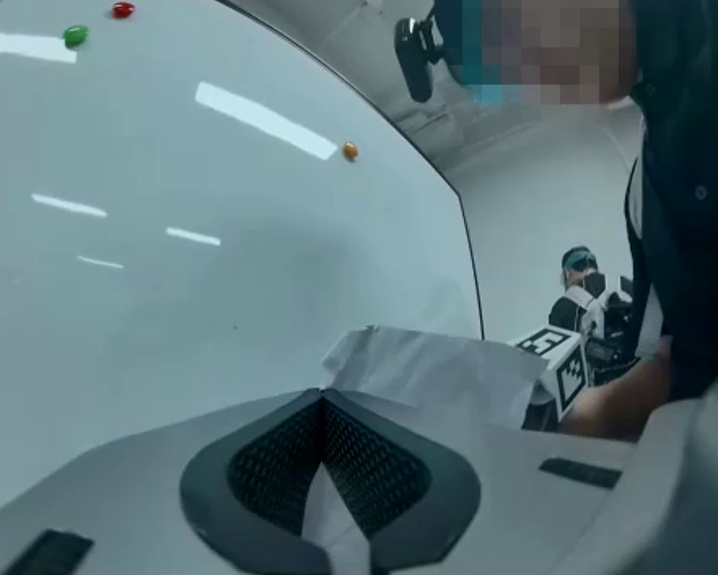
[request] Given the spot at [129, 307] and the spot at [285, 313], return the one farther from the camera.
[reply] the spot at [285, 313]
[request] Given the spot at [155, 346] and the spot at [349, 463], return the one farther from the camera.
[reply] the spot at [155, 346]
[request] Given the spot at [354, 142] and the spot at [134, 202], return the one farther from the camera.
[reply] the spot at [354, 142]
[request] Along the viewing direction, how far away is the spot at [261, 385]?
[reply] 19.0 cm
